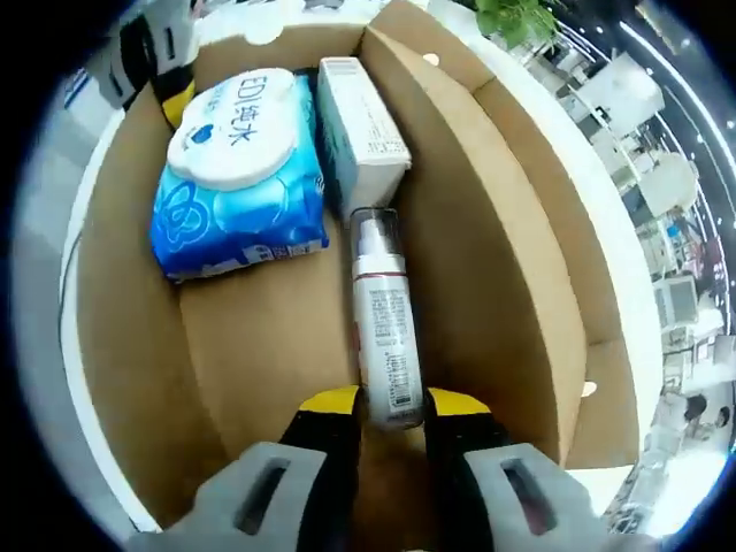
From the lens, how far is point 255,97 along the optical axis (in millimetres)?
91

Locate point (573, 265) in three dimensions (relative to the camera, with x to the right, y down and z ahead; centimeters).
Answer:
(15.9, -1.4, 16.3)

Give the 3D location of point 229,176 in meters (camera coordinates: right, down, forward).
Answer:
(-0.065, -0.043, 0.078)

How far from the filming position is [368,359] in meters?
0.102

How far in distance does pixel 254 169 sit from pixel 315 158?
3.4 cm

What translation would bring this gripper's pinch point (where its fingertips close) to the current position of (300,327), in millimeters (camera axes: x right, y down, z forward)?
(-59, -30, 0)

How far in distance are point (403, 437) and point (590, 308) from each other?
182 millimetres

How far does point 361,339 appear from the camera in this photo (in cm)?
10.8

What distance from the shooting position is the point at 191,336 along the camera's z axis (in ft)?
0.346

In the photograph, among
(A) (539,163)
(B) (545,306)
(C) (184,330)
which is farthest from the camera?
(A) (539,163)

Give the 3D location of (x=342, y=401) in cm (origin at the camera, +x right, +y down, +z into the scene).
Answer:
(-1.8, 4.8, 8.7)

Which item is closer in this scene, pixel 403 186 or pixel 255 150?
pixel 255 150

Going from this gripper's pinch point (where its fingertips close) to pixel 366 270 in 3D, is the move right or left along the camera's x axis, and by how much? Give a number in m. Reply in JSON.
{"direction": "left", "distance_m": 0.021}

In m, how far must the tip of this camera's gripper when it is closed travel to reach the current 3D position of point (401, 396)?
0.035

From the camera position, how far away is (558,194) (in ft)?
0.535

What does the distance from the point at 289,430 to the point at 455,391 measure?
83 mm

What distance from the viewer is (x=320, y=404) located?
85mm

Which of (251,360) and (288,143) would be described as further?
(251,360)

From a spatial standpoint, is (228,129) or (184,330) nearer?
(228,129)

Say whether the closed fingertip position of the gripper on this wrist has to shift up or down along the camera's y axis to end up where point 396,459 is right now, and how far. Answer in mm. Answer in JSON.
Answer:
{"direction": "down", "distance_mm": 54}

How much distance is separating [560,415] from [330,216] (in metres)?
0.161

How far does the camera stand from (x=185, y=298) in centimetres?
10.9

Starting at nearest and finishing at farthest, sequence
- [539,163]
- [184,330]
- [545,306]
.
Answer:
[545,306] < [184,330] < [539,163]

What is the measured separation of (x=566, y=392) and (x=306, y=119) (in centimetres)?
18.8

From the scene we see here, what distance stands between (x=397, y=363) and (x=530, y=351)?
0.053 meters

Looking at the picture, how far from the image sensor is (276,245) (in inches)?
4.24

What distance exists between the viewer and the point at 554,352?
71 mm
